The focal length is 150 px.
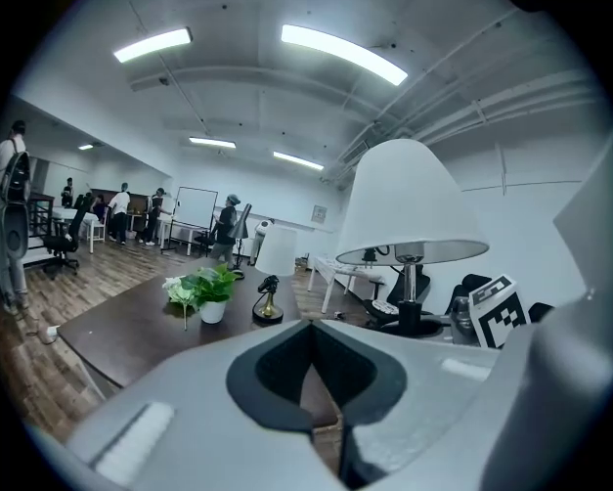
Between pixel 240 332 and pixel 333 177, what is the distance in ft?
14.545

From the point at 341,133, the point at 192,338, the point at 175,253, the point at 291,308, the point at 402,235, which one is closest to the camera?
the point at 402,235

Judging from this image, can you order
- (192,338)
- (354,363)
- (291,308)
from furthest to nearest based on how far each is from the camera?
(291,308)
(192,338)
(354,363)

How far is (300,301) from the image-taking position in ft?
7.881

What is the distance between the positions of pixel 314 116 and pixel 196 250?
4172mm

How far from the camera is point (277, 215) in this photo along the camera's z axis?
13.638 feet

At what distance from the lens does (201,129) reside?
2630mm

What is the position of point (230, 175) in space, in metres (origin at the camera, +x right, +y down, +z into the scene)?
(-2.192, -2.016, 3.774)

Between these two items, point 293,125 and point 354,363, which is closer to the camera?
point 354,363

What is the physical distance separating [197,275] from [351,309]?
251.7 cm

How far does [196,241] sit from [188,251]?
0.359 meters

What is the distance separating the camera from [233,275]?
1.679 ft

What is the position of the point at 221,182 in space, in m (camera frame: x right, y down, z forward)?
(-2.436, -1.813, 3.737)

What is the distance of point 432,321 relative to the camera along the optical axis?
16.0cm

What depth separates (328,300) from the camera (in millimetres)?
2126

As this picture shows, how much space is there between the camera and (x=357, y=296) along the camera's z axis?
9.609 ft

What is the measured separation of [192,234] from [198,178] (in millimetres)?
1786

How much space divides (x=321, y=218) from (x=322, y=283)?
194.4 cm

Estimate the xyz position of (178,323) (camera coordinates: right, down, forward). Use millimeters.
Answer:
(-417, 251, 359)

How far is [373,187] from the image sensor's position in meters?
0.142

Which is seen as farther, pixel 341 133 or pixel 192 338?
pixel 341 133

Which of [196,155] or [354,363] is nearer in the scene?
[354,363]

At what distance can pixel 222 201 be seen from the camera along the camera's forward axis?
3.802m
